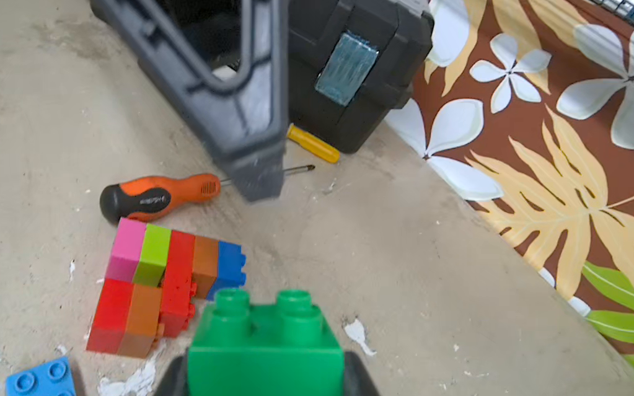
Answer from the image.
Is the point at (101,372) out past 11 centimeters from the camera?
Yep
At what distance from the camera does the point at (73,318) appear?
Seen from the camera, the point at (73,318) lies at a depth of 27.1 centimeters.
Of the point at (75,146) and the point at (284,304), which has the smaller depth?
Comparing how far the point at (75,146) and the point at (284,304) are from the camera, the nearer is the point at (284,304).
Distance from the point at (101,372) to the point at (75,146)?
The distance separating the point at (75,146) and the point at (101,372) is roughly 18.9 centimeters.
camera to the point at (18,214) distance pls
The camera sees the point at (18,214) at a depth of 28.9 centimeters.
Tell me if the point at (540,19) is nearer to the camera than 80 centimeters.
Yep
